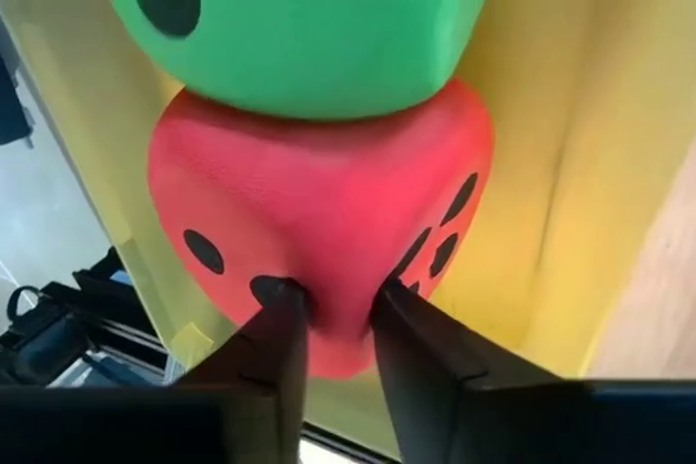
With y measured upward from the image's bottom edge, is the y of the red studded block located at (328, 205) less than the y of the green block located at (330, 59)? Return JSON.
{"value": "yes"}
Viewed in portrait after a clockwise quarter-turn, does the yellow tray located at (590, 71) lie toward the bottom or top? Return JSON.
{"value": "bottom"}
